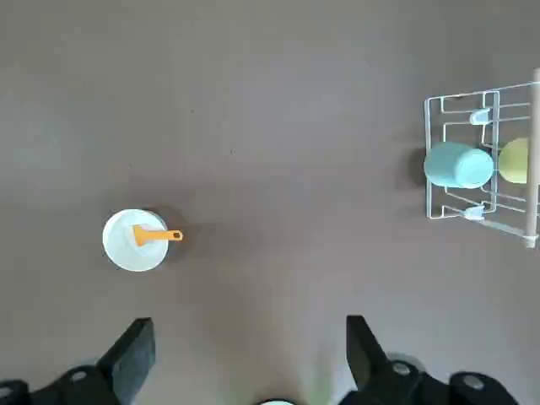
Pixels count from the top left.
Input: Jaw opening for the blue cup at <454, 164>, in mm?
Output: 69 mm
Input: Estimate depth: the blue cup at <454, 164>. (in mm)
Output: 486 mm
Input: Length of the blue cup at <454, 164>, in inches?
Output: 4.4 in
